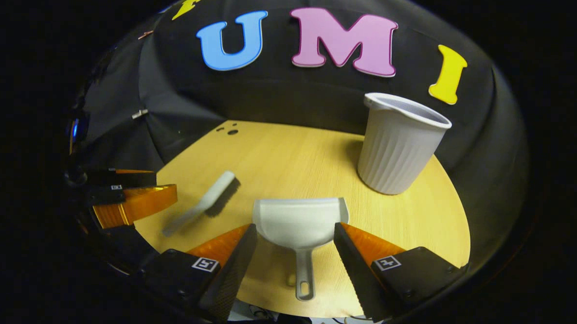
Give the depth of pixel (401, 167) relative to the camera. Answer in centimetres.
29 centimetres
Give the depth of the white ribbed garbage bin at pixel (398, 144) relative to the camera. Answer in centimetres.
26 centimetres
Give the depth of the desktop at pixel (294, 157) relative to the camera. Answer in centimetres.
55 centimetres
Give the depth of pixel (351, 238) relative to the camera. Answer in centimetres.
11 centimetres
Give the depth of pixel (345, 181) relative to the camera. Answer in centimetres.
43 centimetres
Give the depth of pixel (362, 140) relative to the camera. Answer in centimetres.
66 centimetres
